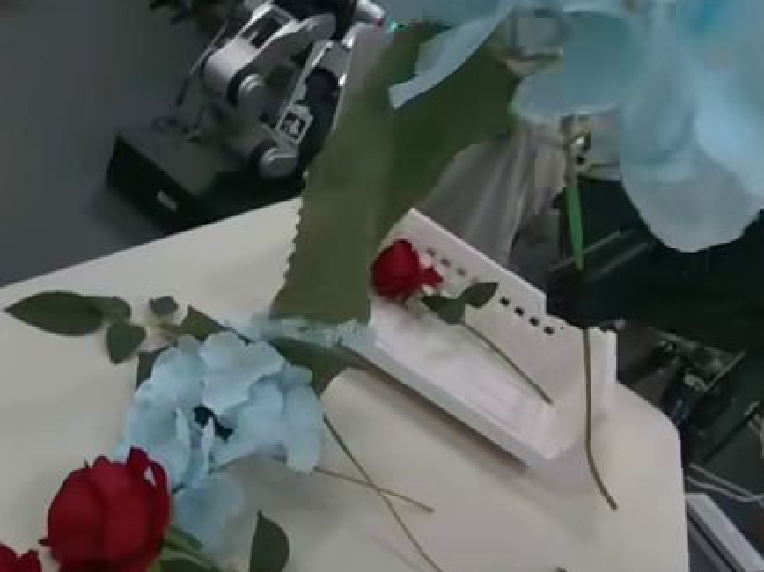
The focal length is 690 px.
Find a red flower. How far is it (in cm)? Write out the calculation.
Position in the image: (400, 268)
Edge pixels: (380, 296), (420, 259)
Span in the image = √((420 - 380)² + (296 - 259)²) = 54 px
Real span ≈ 7.4 cm
Distance from the camera = focal length · real span / span in the image = 690 · 7.4 / 54 = 94.6 cm
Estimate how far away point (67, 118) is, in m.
2.600
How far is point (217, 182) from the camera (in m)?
2.401
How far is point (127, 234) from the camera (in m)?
2.204
